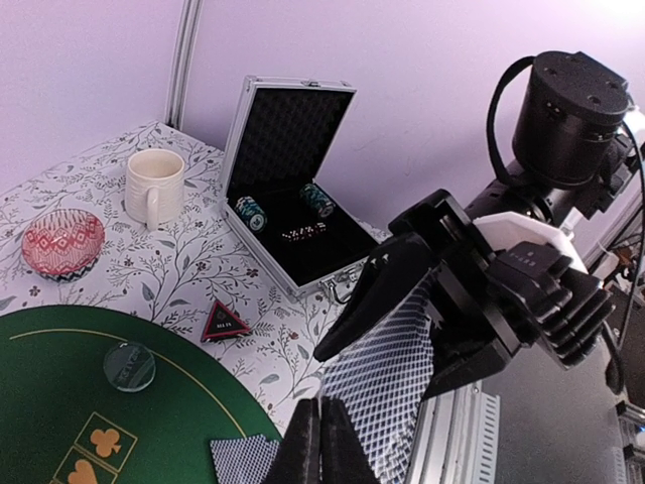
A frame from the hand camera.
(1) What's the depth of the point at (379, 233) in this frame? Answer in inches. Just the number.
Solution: 26.7
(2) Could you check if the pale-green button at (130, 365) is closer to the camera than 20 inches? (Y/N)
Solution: Y.
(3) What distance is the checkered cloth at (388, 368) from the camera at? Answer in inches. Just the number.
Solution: 5.1
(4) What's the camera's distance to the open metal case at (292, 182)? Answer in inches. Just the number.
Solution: 25.1
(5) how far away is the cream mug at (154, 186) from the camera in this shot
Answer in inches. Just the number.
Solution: 17.7
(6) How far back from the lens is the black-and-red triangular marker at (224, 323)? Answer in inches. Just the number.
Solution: 16.0
